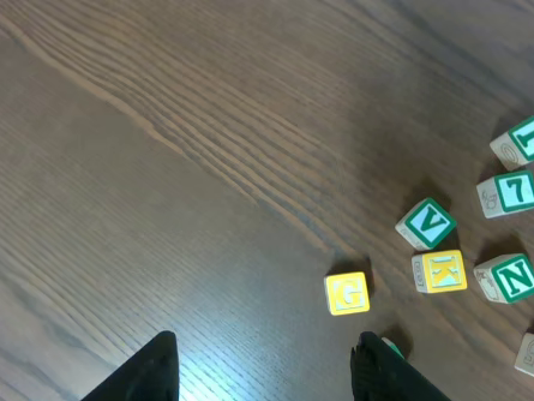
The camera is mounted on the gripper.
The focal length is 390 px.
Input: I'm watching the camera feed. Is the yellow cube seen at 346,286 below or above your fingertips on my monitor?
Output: The yellow cube seen at 346,286 appears above the fingertips in the frame.
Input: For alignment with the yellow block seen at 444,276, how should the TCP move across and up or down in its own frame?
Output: To center the yellow block seen at 444,276 on the tool axis, the gripper moves 5.5 inches to the right and 3.9 inches down.
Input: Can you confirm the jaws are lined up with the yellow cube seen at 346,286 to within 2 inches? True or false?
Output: false
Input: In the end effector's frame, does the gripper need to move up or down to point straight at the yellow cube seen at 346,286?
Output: In the tool frame, pointing straight at the yellow cube seen at 346,286 requires the gripper to move down.
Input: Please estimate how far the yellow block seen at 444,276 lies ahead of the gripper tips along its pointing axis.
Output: The axial distance from the jaws to the yellow block seen at 444,276 is 6.9 inches.
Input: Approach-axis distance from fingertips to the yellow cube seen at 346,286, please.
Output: Along where the gripper points, the separation between its tips and the yellow cube seen at 346,286 is 7.0 inches.
